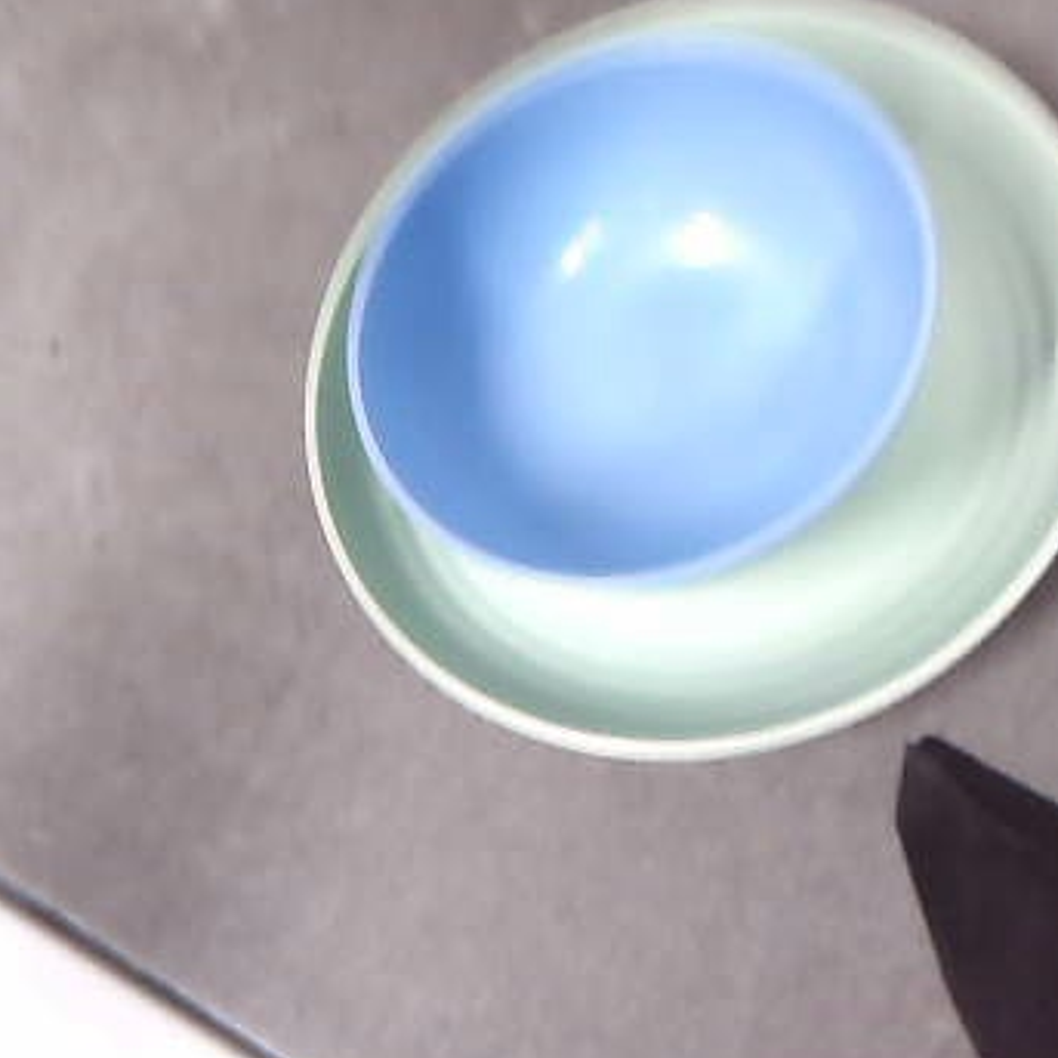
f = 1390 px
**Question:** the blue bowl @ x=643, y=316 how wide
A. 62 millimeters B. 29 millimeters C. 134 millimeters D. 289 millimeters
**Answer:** C. 134 millimeters

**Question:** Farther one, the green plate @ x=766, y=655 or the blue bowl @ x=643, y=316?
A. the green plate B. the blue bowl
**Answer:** B. the blue bowl

